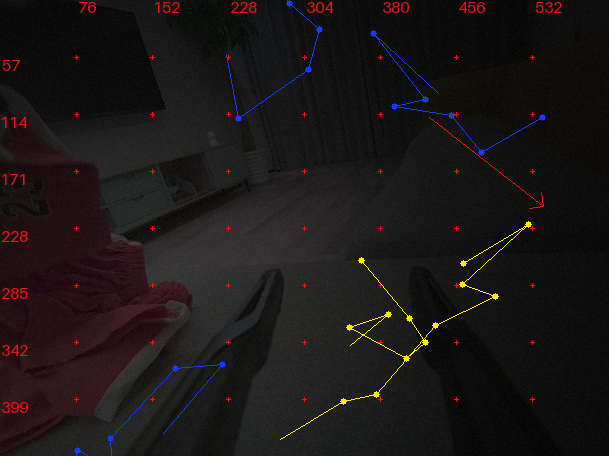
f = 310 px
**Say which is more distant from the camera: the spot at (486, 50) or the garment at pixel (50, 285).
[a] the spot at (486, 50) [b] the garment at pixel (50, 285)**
a

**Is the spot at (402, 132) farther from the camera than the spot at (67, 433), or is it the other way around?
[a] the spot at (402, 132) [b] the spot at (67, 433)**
a

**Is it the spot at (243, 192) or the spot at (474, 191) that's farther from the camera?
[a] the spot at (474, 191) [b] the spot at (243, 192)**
b

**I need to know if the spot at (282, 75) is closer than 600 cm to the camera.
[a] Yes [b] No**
a

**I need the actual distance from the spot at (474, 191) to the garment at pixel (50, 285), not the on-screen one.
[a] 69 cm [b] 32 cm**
a

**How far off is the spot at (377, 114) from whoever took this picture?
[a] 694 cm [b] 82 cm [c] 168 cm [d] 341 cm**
d

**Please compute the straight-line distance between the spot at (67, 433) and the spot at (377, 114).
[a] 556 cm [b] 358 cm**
b

